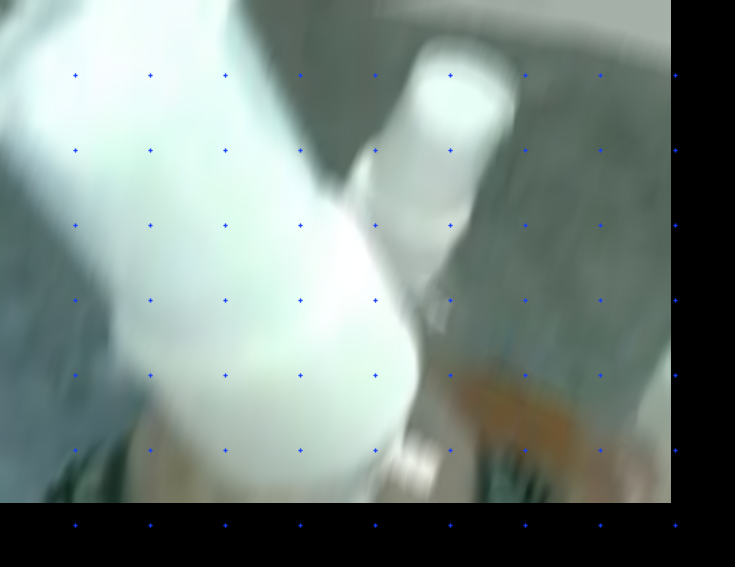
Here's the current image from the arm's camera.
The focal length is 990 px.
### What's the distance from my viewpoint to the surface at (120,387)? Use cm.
29.2 centimeters

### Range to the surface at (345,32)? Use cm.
39.4 centimeters

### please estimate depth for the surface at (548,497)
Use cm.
11.0 centimeters

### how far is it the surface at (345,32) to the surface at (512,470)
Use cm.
30.1 centimeters

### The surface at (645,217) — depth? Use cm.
33.1 centimeters

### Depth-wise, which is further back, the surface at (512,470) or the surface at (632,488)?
the surface at (632,488)

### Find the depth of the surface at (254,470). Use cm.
9.6 centimeters

